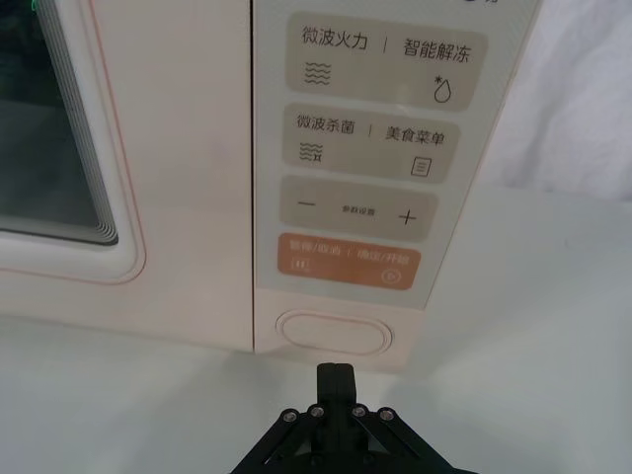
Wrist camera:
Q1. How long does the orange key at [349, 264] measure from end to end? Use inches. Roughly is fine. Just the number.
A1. 2

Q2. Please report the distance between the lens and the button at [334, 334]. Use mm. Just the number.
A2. 195

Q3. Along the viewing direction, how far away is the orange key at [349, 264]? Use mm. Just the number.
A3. 166

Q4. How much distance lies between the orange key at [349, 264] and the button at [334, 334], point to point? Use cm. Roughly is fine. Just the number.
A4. 5

